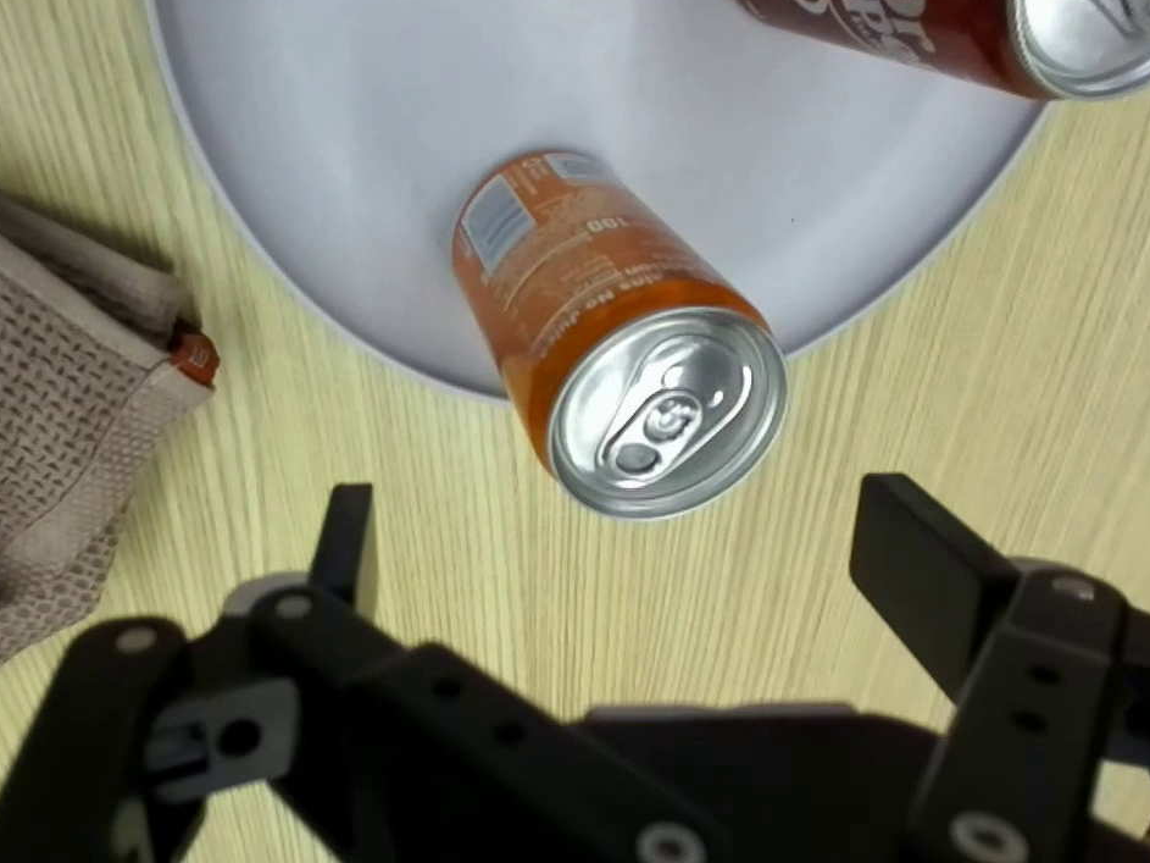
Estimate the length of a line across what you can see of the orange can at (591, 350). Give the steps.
Physical size ≈ 5.3 cm
Endpoints: (522, 420), (692, 250)
Size in the image = √((692 - 522)² + (420 - 250)²) = 240 px
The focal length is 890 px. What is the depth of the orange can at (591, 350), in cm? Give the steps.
Depth = focal length · physical size / size in the image = 890 · 5.3 / 240 = 19.7 cm
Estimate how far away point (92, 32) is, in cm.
22.5
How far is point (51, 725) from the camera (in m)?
0.090
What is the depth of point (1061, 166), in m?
0.302
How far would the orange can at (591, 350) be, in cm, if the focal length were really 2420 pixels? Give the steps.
Depth = focal length · physical size / size in the image = 2420 · 5.3 / 240 = 53.4 cm
